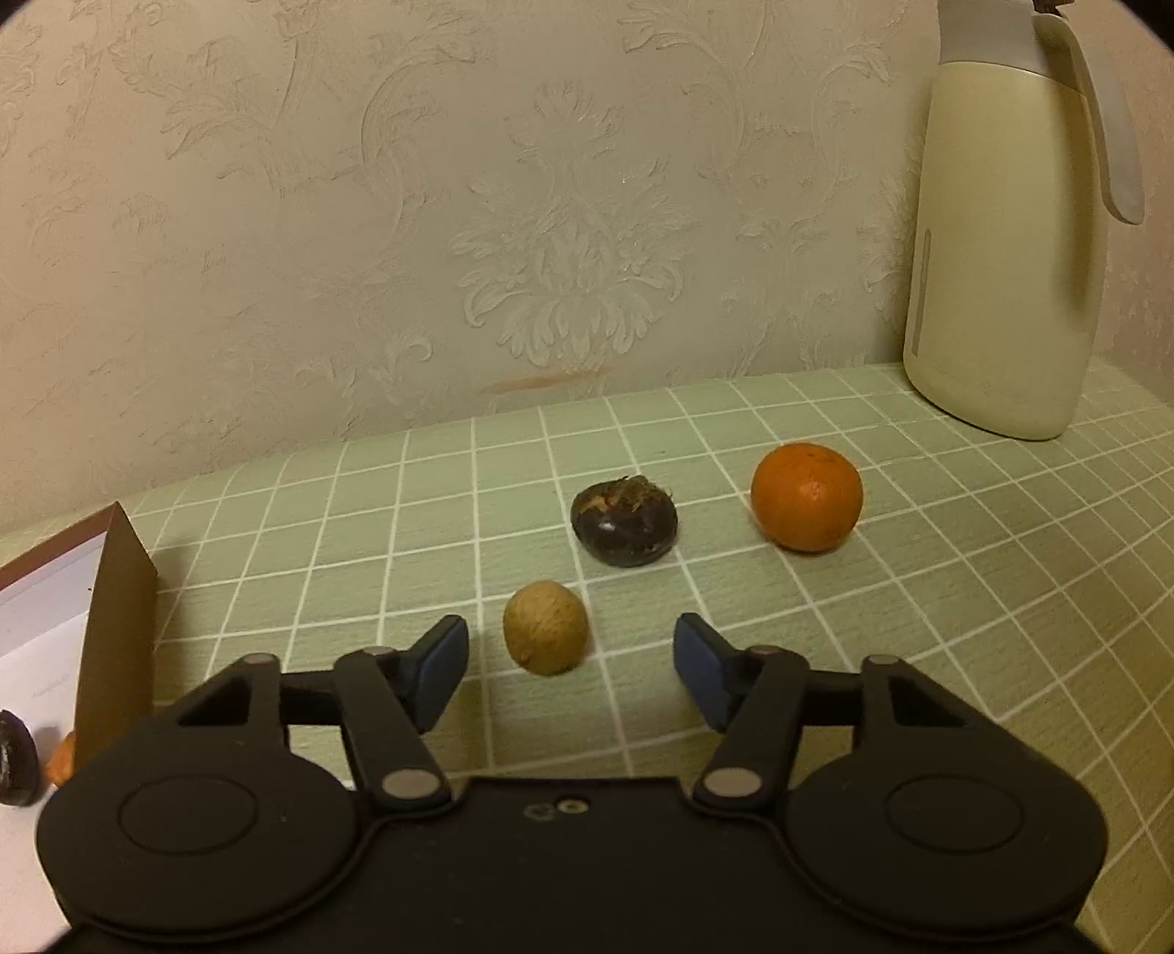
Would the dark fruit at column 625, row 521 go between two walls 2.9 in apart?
Yep.

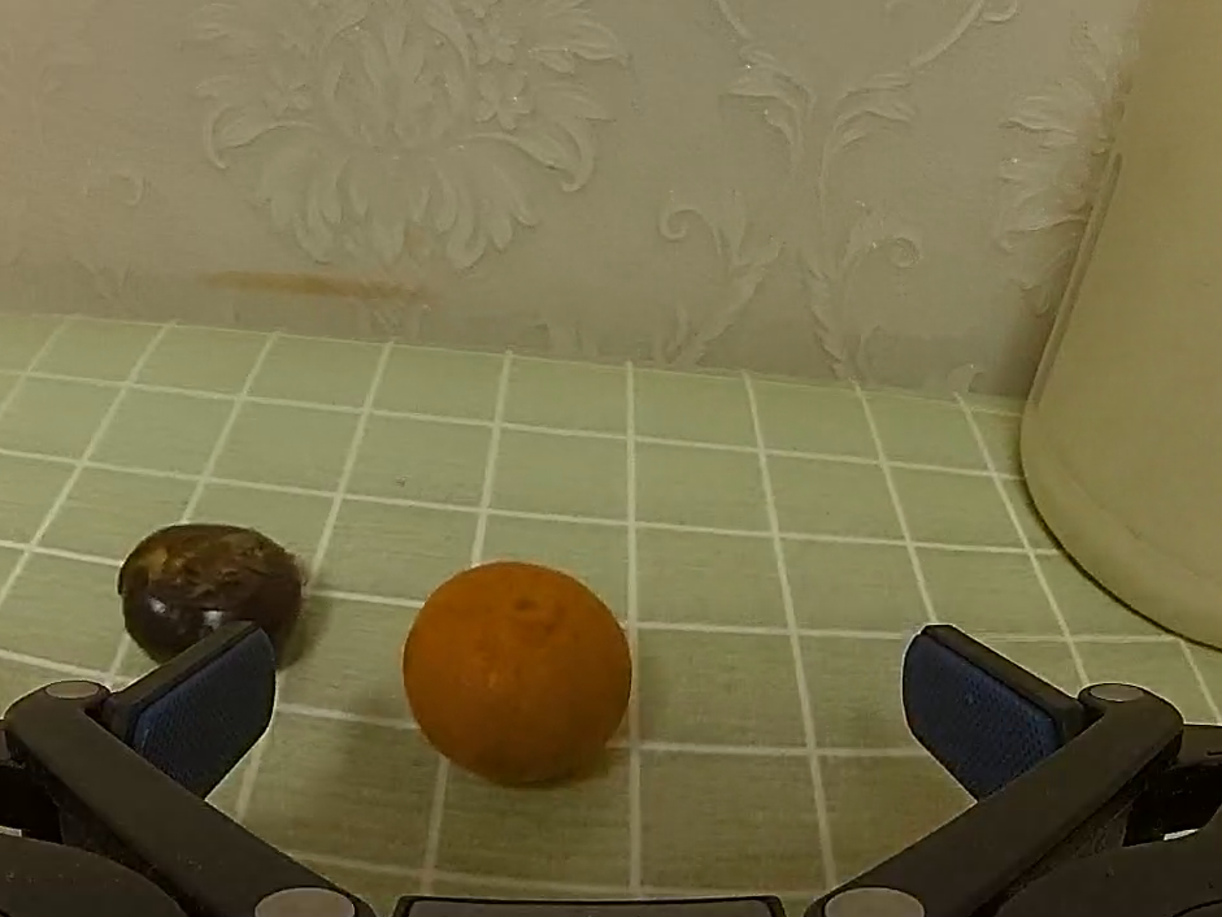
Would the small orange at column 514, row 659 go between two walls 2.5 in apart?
Yep.

